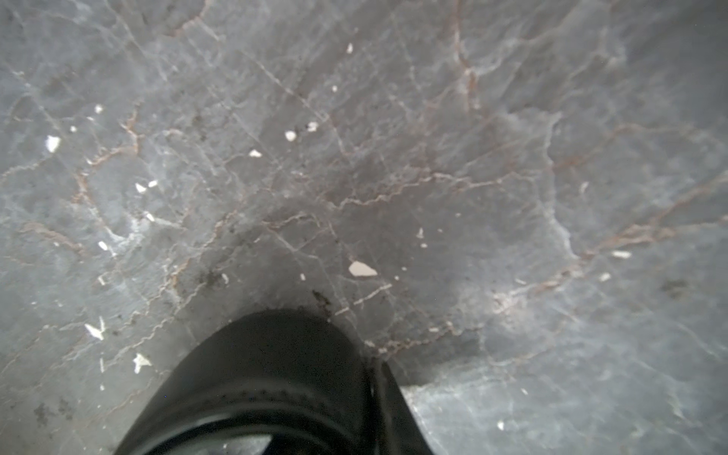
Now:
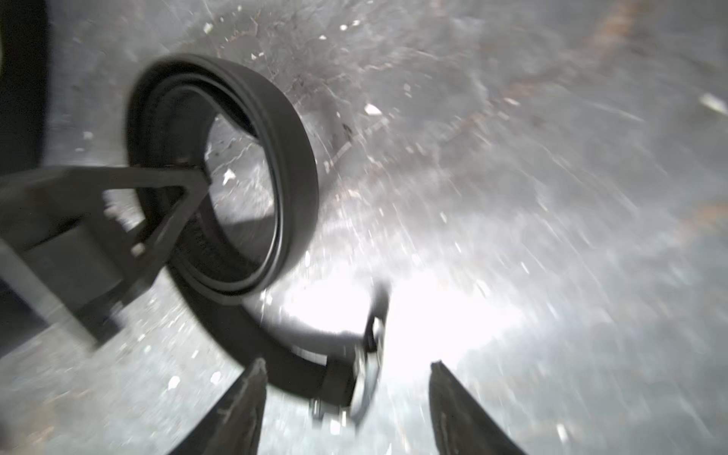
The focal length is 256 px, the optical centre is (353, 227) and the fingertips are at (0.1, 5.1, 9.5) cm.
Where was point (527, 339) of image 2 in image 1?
out of view
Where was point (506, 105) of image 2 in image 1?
[609, 259]
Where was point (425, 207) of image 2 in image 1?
[469, 412]
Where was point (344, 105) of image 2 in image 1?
[311, 262]
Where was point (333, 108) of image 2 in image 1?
[294, 268]
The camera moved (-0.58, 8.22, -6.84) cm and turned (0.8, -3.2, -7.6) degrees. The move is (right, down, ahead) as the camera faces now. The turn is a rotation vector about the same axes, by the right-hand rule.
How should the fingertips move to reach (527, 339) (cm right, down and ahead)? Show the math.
Same point in image 1: out of view, so can't triangulate
Depth by eye ≈ 16.0 cm
Right of the camera ≈ 11.0 cm
Down from the camera ≈ 6.5 cm
Offset = (right, down, depth) - fingertips = (11.0, 6.5, 16.0) - (0.1, 5.1, 9.5) = (10.9, 1.4, 6.5) cm
Between the fingers? no
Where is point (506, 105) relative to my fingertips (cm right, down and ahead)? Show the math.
Same point in image 1: (609, 259)
Lens distortion: small
With the camera's turn undone = (609, 259) rotated by (-0.8, 3.2, 7.6) degrees = (633, 301)
Shift in y = 301 - 105 = 196 px
Pixels from centre = 301 - 227 = 74 px
Depth = (focal length * move down - pixels from centre * move ahead) / shift = (256 * 8.22 - 74 * (-6.84)) / 196 = (2104.32 - (-506.16)) / 196 = 2610.48 / 196 = 13.3 cm
Right of the camera ≈ 8.0 cm
Down from the camera ≈ -5.9 cm
Offset = (right, down, depth) - fingertips = (8.0, -5.9, 13.3) - (0.1, 5.1, 9.5) = (7.9, -11.0, 3.8) cm
Between the fingers? no
